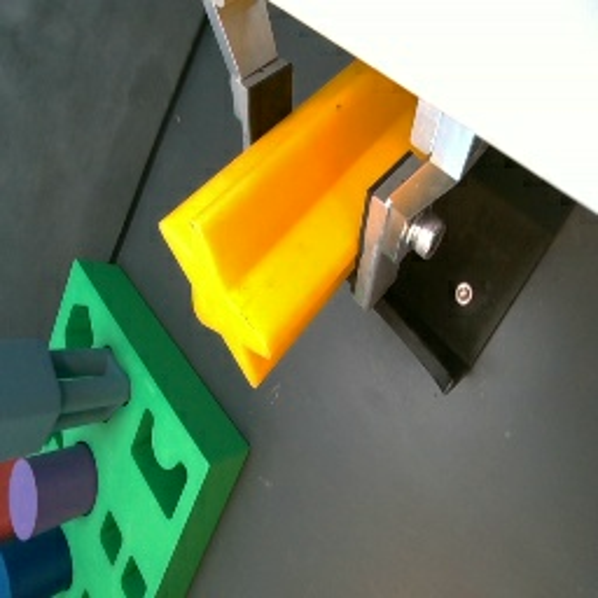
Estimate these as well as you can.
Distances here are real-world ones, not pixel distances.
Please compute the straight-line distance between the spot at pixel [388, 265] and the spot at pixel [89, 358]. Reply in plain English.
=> Around 281 millimeters.
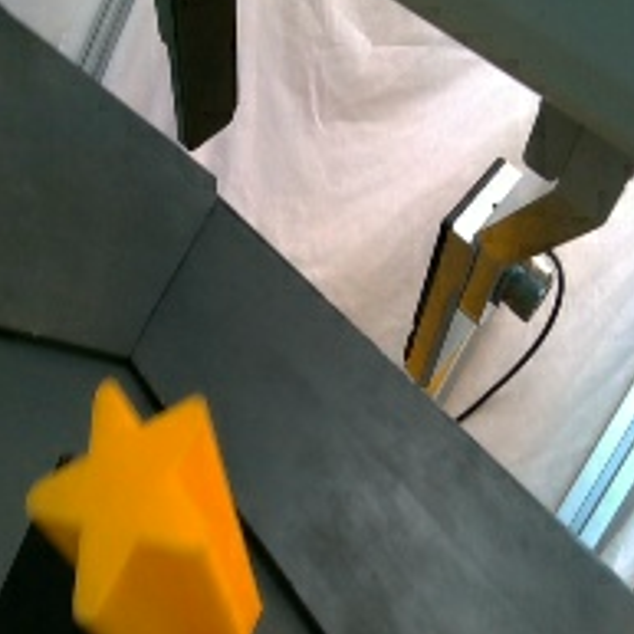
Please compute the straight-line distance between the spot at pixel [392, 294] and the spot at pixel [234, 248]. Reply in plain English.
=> Around 194 millimeters.
